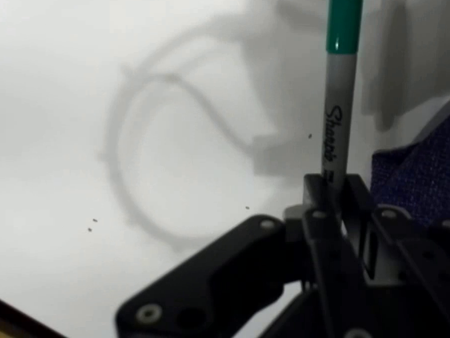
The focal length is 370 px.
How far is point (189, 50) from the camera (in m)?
0.219
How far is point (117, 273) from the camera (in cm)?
29.4
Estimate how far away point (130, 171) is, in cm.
25.5
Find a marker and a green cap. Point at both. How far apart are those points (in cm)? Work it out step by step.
Marker: pixel (339, 98), depth ≈ 14.8 cm
Green cap: pixel (345, 14), depth ≈ 13.8 cm
Difference in the image plane ≈ 3.0 cm
Depth difference = 14.8 - 13.8 = 1.0 cm
Straight-line distance = √(difference in the image plane² + depth difference²) = √(3.0² + 1.0²) = 3.2 cm
